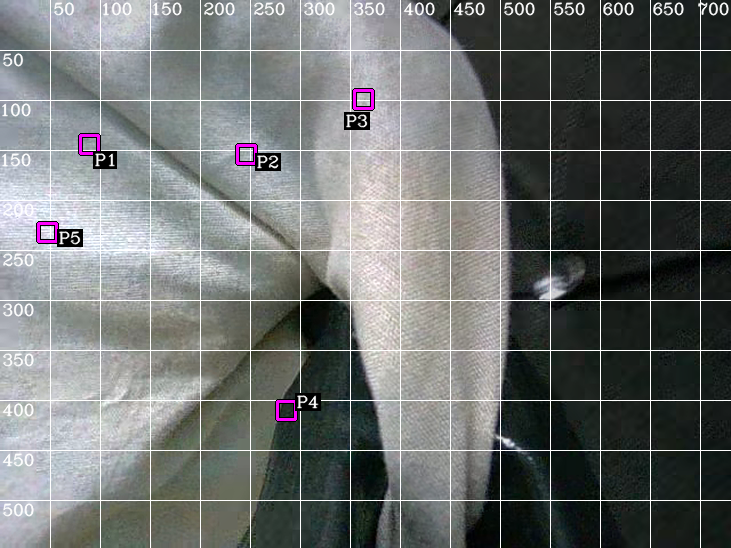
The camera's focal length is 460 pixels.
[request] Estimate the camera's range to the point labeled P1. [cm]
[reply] about 7.4 centimeters
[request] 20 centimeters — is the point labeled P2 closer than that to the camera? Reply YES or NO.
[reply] YES
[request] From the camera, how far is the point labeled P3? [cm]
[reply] about 6.2 centimeters
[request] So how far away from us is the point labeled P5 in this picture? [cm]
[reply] about 7.2 centimeters
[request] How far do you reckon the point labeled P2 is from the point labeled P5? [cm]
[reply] about 3.3 centimeters
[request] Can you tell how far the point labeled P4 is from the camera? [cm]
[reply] about 6.1 centimeters
